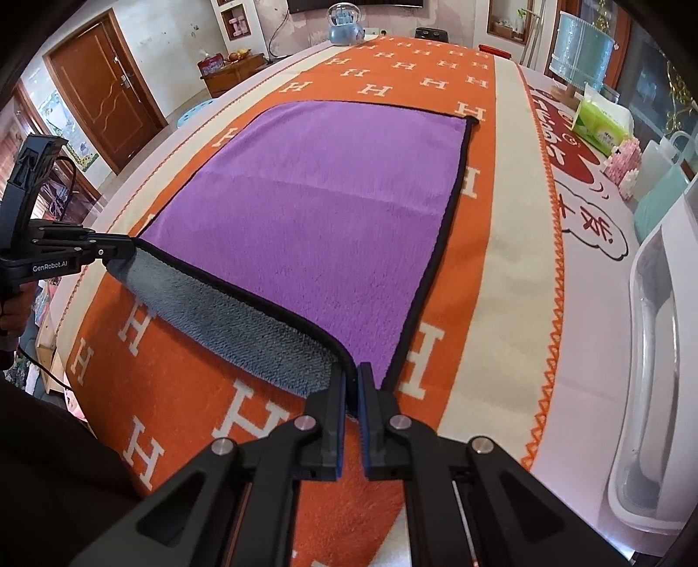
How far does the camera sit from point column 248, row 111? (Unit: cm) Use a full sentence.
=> Point column 248, row 111 sits 32.8 cm from the camera.
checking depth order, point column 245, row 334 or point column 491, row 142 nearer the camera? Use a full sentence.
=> From the camera's viewpoint, the closer of point column 245, row 334 and point column 491, row 142 is point column 245, row 334.
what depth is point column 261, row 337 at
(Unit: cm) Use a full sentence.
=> The camera is separated from point column 261, row 337 by 15.6 cm.
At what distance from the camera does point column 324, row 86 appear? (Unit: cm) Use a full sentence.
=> The camera is separated from point column 324, row 86 by 33.8 cm.
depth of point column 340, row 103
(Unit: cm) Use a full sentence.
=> The distance from the camera to point column 340, row 103 is 29.0 cm.
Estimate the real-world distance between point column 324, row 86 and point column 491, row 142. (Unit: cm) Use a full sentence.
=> Between point column 324, row 86 and point column 491, row 142, the distance is 28.6 cm.
